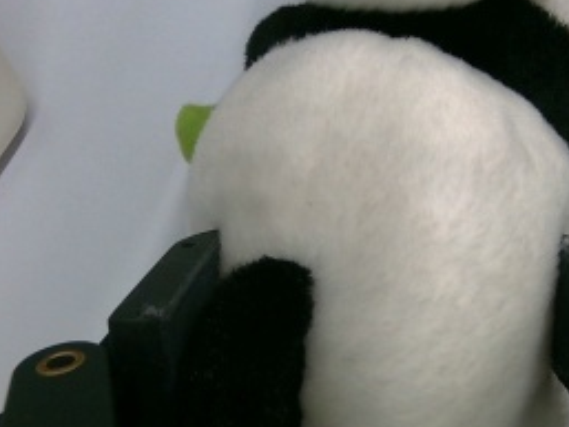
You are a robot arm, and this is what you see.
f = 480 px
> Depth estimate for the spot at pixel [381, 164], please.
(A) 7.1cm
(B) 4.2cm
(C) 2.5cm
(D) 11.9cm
A
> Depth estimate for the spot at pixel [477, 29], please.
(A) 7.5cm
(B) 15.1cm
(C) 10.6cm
C
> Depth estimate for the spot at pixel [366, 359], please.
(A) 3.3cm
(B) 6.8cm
B
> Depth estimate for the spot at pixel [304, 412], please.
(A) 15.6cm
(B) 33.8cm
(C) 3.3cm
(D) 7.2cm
D
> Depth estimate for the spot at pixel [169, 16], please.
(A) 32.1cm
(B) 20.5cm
A
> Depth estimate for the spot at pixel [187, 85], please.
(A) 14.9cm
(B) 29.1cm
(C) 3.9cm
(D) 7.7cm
B
